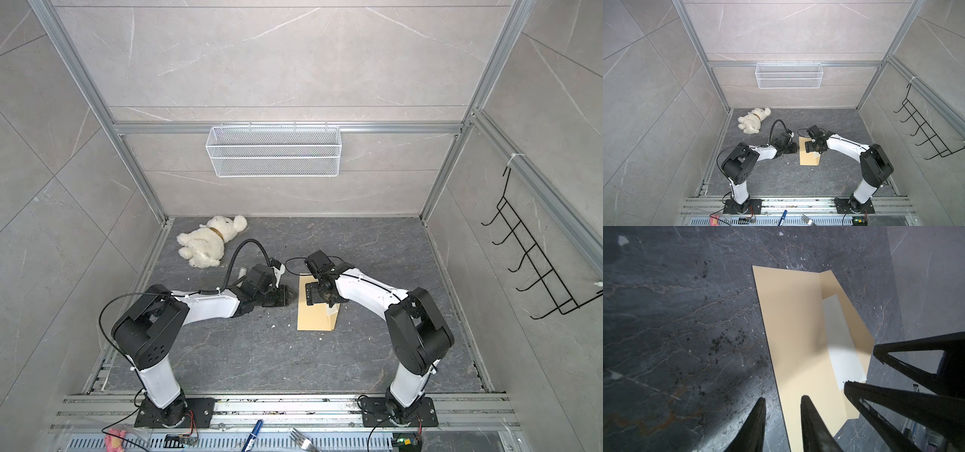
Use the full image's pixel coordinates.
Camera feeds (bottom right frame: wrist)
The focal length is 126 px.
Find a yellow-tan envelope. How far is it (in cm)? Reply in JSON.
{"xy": [789, 324], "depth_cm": 15.1}
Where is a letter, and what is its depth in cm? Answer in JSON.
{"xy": [837, 335], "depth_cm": 18.8}
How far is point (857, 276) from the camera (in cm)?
27.0
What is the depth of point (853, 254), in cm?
26.5
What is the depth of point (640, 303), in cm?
8.2
